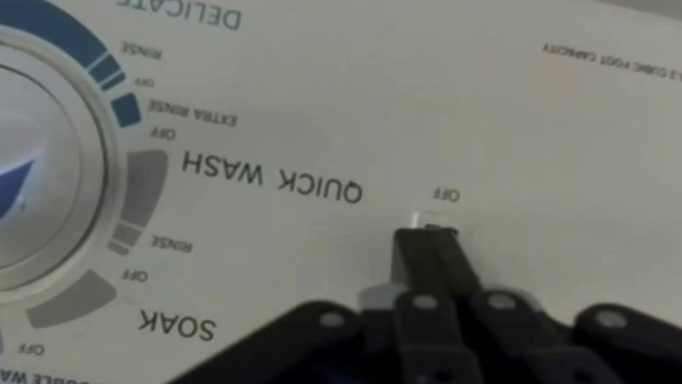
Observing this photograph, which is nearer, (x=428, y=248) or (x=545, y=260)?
(x=428, y=248)

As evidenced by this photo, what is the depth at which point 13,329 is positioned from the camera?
16.3 centimetres

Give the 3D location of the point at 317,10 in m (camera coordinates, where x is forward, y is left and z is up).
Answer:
(0.180, 0.006, 0.049)

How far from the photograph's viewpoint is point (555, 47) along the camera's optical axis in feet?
0.627

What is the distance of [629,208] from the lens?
0.189 meters

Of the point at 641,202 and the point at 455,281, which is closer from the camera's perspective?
the point at 455,281

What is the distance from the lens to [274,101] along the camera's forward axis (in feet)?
0.573

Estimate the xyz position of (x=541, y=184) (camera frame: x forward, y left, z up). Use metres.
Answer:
(0.186, -0.055, 0.002)

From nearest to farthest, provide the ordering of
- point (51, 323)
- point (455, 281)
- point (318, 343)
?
1. point (318, 343)
2. point (455, 281)
3. point (51, 323)

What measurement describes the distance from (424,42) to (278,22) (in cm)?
4.0

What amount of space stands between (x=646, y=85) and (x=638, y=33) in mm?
15

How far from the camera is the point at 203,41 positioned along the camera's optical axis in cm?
17.3

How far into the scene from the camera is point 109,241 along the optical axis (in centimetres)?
16.6

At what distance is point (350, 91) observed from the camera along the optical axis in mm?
179

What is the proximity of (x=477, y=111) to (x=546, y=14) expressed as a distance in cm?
3.6

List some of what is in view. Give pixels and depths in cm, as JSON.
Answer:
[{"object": "small switch", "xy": [414, 219], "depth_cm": 17.9}]

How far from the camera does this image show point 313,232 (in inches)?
6.86

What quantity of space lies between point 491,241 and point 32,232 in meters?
0.119
